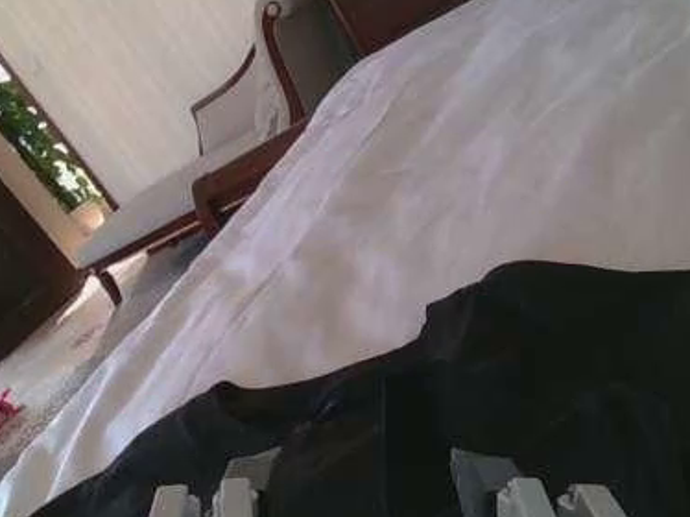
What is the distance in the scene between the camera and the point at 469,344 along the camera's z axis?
37.6 centimetres

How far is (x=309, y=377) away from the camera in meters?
0.478

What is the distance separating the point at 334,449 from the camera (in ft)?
1.242

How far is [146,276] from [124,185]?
0.656m

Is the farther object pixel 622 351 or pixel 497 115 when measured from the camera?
pixel 497 115

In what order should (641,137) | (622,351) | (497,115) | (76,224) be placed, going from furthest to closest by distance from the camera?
(76,224)
(497,115)
(641,137)
(622,351)

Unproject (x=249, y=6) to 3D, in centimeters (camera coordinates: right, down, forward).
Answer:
(-46.4, -122.3, 360.0)

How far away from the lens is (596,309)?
1.182ft

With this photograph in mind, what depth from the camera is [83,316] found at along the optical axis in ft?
13.812

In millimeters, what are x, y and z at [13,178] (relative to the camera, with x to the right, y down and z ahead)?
(-2277, -548, 4967)

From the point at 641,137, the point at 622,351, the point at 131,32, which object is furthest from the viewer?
the point at 131,32

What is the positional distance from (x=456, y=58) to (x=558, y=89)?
36.9 centimetres

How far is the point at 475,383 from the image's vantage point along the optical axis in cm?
34.5

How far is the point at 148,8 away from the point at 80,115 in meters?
0.855

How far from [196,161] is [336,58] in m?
1.091

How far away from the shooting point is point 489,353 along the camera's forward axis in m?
0.364

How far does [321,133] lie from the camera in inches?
47.93

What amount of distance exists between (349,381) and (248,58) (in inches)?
137.38

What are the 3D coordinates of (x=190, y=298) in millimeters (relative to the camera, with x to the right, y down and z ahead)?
(-176, 46, 825)

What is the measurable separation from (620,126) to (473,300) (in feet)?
0.683

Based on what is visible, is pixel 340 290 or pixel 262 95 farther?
pixel 262 95

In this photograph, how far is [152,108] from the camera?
4.079 meters

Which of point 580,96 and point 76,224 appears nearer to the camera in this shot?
point 580,96
